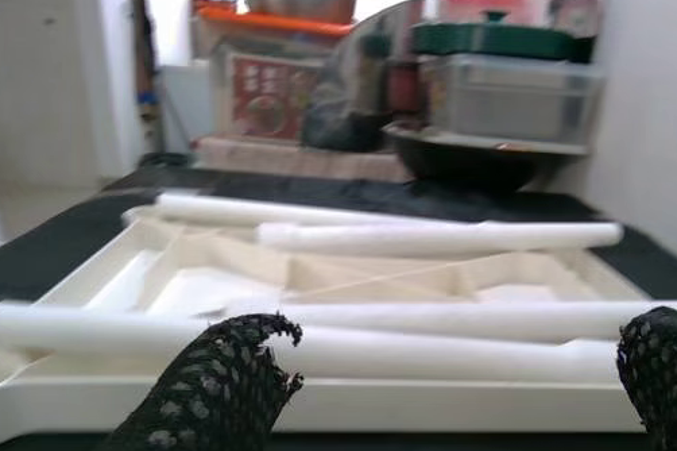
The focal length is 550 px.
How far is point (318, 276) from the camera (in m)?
0.495
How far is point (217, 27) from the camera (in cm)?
123.1
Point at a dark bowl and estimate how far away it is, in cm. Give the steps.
Pixel: (425, 154)
Edges: (393, 147), (532, 178)
Span in pixels = sqrt((532 - 393)^2 + (178 - 147)^2) = 142 px
Physical span: about 27.8 cm
Depth = focal length * physical span / span in pixels = 550 * 27.8 / 142 = 107.7 cm
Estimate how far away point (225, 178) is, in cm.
90.9
